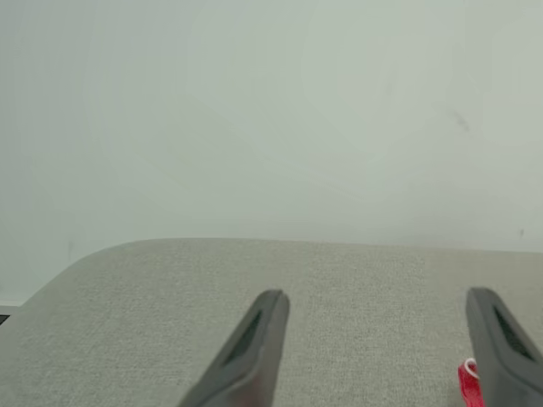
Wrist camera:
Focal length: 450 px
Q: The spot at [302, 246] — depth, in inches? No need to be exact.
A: 18 inches
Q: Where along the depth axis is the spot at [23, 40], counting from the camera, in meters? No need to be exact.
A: 0.72 meters
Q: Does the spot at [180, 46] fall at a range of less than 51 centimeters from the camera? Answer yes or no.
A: no
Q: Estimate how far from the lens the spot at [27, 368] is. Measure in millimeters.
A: 331 millimeters
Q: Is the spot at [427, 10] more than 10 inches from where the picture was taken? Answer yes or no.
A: yes
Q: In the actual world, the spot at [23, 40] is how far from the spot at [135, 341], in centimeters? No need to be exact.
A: 56 centimeters
